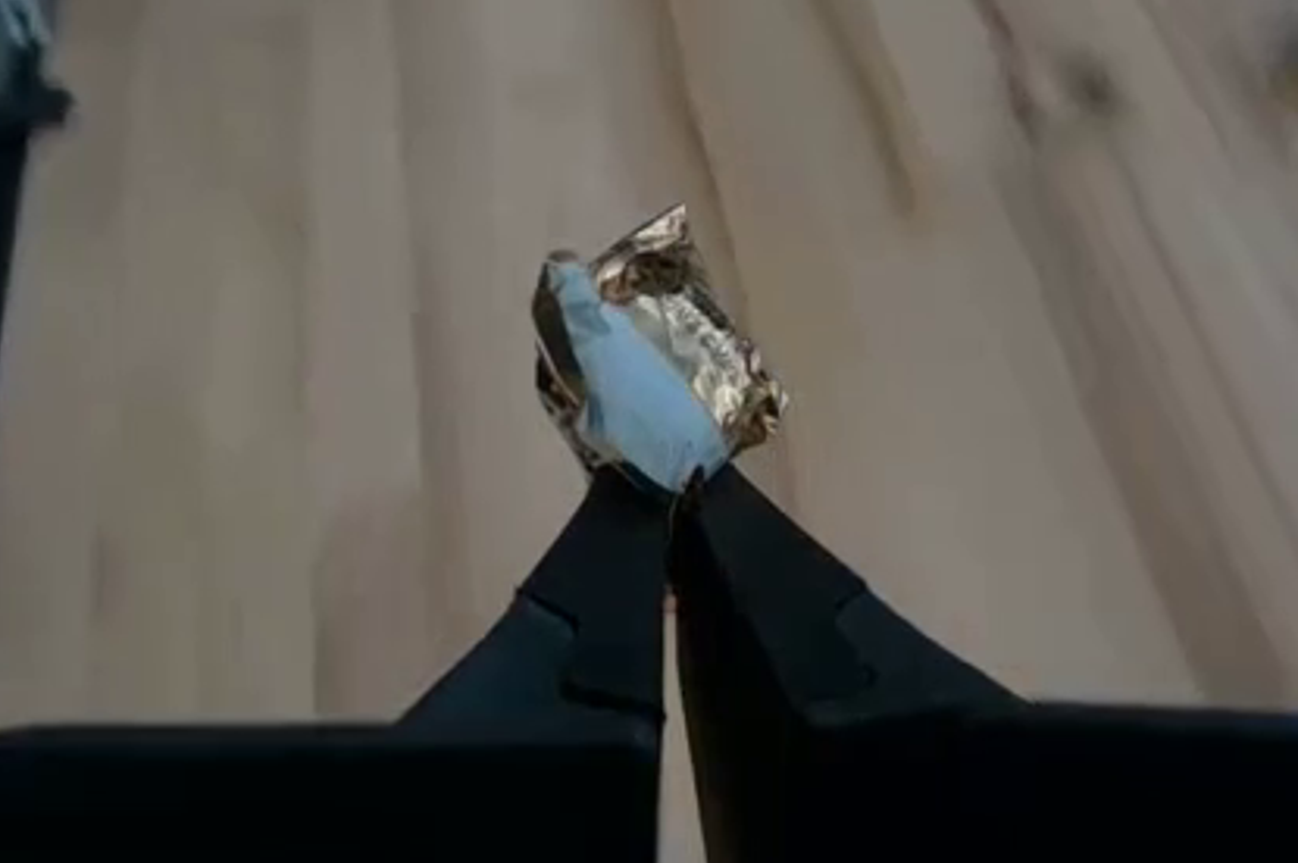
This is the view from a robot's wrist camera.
**Question:** How much is the width of the small gold foil-wrapped candy?
(A) 22cm
(B) 5cm
(C) 10cm
(D) 2cm
**Answer:** (D) 2cm

